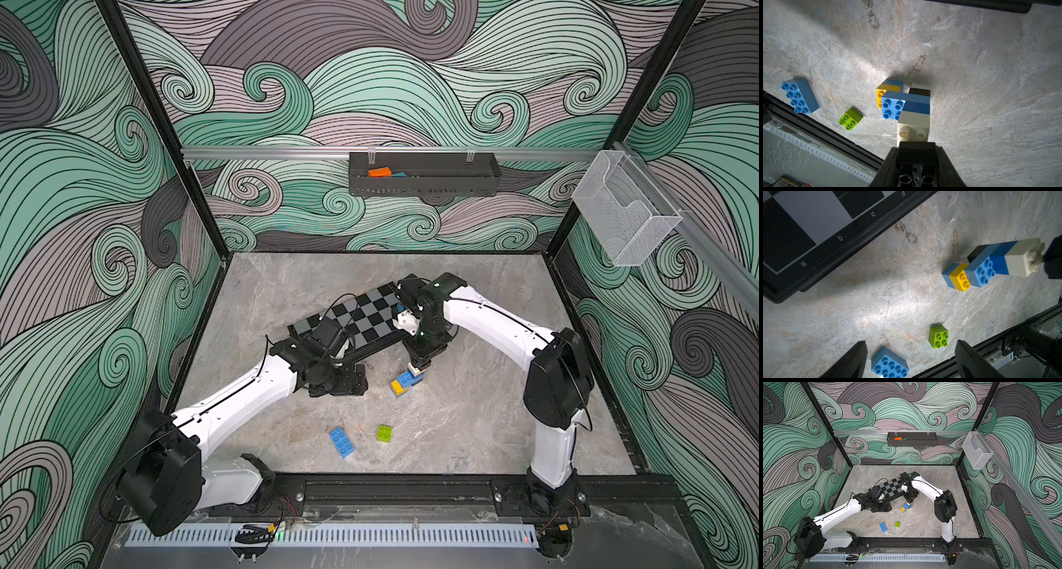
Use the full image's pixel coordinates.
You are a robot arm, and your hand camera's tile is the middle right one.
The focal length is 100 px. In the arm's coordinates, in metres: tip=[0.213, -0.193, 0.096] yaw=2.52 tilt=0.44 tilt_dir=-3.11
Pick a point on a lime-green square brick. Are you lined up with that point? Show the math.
Lime-green square brick: pixel (939, 336)
Spot straight below the gripper: (892, 307)
Offset right in the image ≈ 0.086 m
Offset up in the image ≈ -0.061 m
Image right, in the arm's axes = (cos(yaw), sin(yaw)) = (cos(2.52), sin(2.52)) = (-0.813, 0.582)
Image up, in the arm's axes = (-sin(yaw), cos(yaw)) = (-0.582, -0.813)
Move = offset right · image right + offset up · image up = 0.086 · (-0.813, 0.582) + (-0.061) · (-0.582, -0.813) = (-0.034, 0.100) m
New position = tip + move = (0.213, -0.193) + (-0.034, 0.100) = (0.179, -0.093) m
Distance to move = √((-0.034)² + 0.100²) = 0.106 m
Lined up (within 0.02 m)? 0.106 ≥ 0.02, so no
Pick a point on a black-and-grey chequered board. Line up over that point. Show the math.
Black-and-grey chequered board: pixel (811, 223)
Spot straight below the gripper: (892, 307)
Offset right in the image ≈ -0.075 m
Offset up in the image ≈ 0.101 m
Image right, in the arm's axes = (cos(yaw), sin(yaw)) = (cos(2.52), sin(2.52)) = (-0.813, 0.582)
Image up, in the arm's axes = (-sin(yaw), cos(yaw)) = (-0.582, -0.813)
Move = offset right · image right + offset up · image up = -0.075 · (-0.813, 0.582) + 0.101 · (-0.582, -0.813) = (0.002, -0.126) m
New position = tip + move = (0.213, -0.193) + (0.002, -0.126) = (0.215, -0.319) m
Distance to move = √(0.002² + (-0.126)²) = 0.126 m
Lined up before moving (within 0.02 m)? 0.126 ≥ 0.02, so no
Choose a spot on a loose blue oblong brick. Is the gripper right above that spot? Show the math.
Loose blue oblong brick: pixel (889, 365)
Spot straight below the gripper: (892, 307)
Offset right in the image ≈ -0.011 m
Offset up in the image ≈ -0.086 m
Image right, in the arm's axes = (cos(yaw), sin(yaw)) = (cos(2.52), sin(2.52)) = (-0.813, 0.582)
Image up, in the arm's axes = (-sin(yaw), cos(yaw)) = (-0.582, -0.813)
Move = offset right · image right + offset up · image up = -0.011 · (-0.813, 0.582) + (-0.086) · (-0.582, -0.813) = (0.059, 0.064) m
New position = tip + move = (0.213, -0.193) + (0.059, 0.064) = (0.272, -0.129) m
Distance to move = √(0.059² + 0.064²) = 0.087 m
Lined up (within 0.02 m)? 0.087 ≥ 0.02, so no
